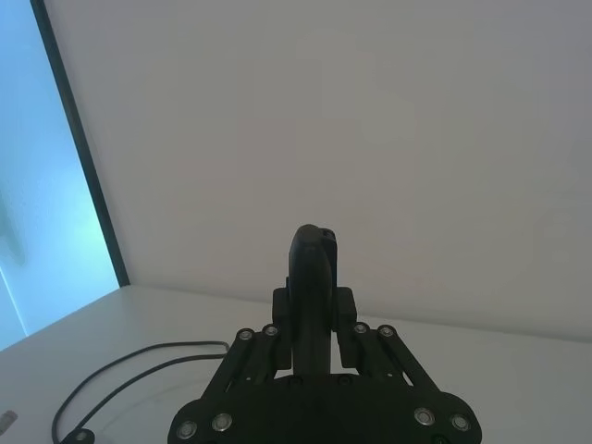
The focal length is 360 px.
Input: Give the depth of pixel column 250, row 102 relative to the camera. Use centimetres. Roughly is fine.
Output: 57cm
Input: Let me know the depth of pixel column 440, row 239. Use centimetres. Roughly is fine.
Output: 53cm
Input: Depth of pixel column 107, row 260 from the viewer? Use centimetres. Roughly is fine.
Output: 93cm
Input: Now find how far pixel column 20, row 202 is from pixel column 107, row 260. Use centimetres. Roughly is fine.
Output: 34cm
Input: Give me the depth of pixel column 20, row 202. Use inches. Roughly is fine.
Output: 40in
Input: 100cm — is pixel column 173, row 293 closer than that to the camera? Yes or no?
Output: yes
